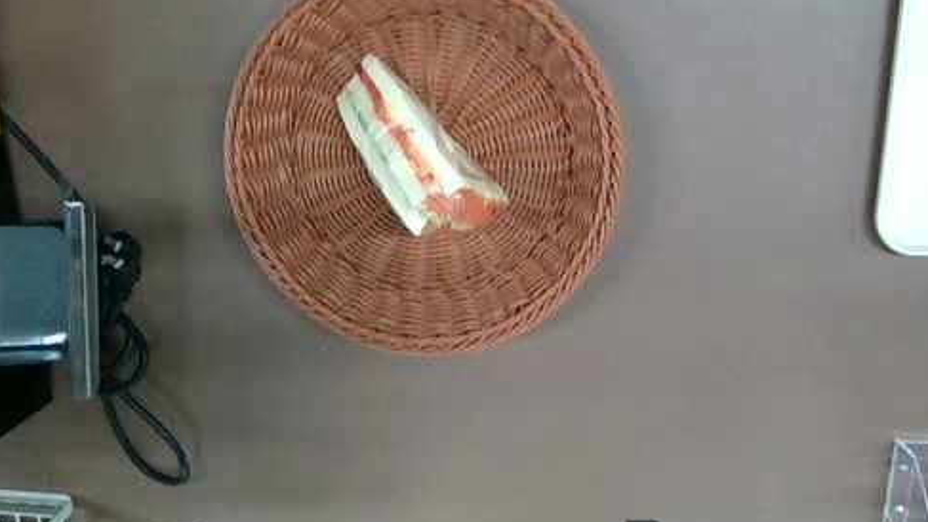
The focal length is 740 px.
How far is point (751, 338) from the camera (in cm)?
62.6
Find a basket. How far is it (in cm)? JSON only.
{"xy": [553, 258], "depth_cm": 57.7}
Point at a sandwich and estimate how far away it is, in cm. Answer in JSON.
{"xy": [420, 149], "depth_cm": 48.9}
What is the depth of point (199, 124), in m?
0.591
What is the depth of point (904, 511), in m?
0.660
